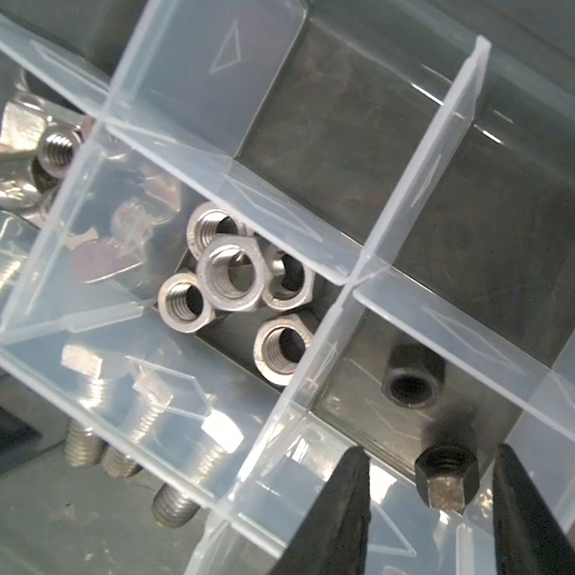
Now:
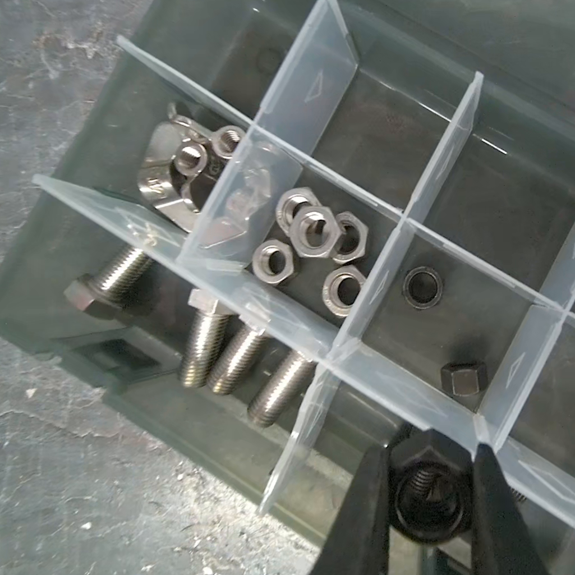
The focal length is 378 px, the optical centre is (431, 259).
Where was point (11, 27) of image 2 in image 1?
out of view
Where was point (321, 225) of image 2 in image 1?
[247, 260]
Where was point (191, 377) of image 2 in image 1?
[80, 456]
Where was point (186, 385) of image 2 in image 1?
[74, 464]
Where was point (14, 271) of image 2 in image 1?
out of view
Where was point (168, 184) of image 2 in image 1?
[31, 188]
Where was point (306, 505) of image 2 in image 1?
out of view
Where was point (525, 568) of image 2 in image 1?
on the gripper
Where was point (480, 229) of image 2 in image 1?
[479, 265]
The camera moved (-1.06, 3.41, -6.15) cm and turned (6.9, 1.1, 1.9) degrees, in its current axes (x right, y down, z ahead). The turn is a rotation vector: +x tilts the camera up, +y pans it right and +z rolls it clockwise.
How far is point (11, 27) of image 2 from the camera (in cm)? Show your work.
Same point in image 1: out of view, so can't triangulate
Depth ≈ 22.8 cm
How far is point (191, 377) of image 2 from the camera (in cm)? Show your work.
Same point in image 1: (80, 456)
Lens distortion: small, but non-square pixels can throw off triangulation
Depth ≈ 19.2 cm
